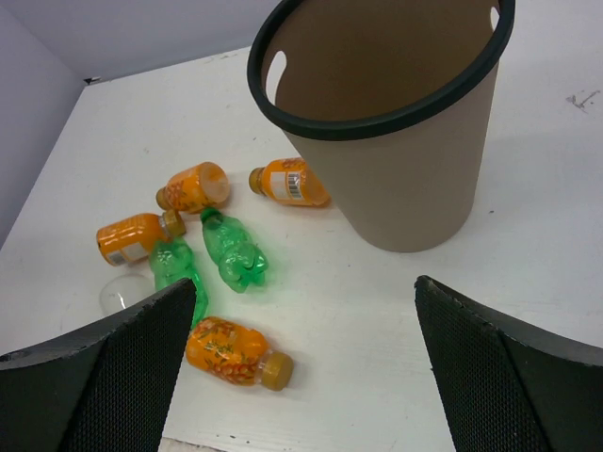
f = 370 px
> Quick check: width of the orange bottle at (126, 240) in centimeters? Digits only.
6.0
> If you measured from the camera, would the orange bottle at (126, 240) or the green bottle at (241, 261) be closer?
green bottle
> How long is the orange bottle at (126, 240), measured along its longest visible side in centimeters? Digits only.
12.2
